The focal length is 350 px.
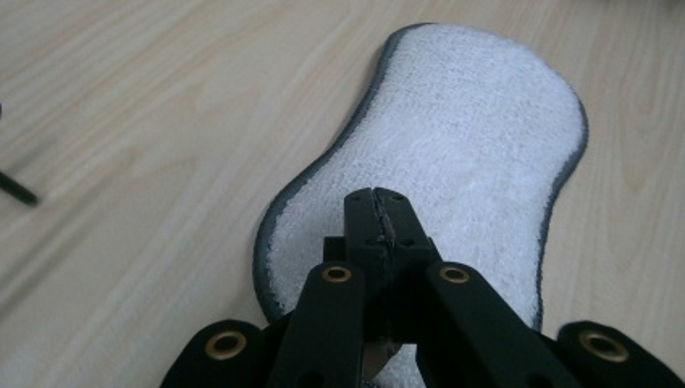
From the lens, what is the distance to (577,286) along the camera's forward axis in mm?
138

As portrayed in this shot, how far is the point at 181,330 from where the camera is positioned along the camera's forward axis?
0.11 meters

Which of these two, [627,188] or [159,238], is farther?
[627,188]

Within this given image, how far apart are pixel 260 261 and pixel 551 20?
8.56 inches

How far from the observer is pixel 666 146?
0.579 feet

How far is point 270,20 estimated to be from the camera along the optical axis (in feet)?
0.57

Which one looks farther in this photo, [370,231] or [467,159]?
[467,159]

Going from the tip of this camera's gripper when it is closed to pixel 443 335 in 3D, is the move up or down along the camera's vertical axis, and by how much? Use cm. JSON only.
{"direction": "down", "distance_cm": 1.8}

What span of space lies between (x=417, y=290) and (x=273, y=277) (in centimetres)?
4.6

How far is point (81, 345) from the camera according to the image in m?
0.11

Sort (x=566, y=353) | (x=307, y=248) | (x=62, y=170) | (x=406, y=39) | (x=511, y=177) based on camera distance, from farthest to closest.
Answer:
(x=406, y=39)
(x=511, y=177)
(x=62, y=170)
(x=307, y=248)
(x=566, y=353)

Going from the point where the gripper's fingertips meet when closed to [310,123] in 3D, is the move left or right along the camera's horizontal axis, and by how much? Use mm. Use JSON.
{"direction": "left", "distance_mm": 23}

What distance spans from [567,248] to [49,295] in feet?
0.62

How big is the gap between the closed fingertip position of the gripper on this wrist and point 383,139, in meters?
0.05

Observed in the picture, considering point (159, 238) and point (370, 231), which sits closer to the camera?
point (370, 231)

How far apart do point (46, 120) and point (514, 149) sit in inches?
7.53

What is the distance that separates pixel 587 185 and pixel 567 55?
3.27 inches

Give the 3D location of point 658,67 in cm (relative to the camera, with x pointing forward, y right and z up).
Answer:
(20.2, 18.3, 7.4)

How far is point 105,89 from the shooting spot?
14.4cm

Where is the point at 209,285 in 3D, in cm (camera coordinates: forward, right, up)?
(11.8, -4.5, -3.1)

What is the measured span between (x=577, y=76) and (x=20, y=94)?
0.857 feet

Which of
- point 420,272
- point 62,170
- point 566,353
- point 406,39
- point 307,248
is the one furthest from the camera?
point 406,39

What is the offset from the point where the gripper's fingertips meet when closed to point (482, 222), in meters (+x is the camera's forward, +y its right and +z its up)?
(0.024, 0.045, -0.004)

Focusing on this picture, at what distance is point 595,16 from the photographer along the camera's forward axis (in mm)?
214

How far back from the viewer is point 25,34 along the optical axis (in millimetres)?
150

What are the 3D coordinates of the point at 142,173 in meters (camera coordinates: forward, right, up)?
(0.131, -0.075, 0.008)

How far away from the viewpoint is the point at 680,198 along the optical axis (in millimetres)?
163
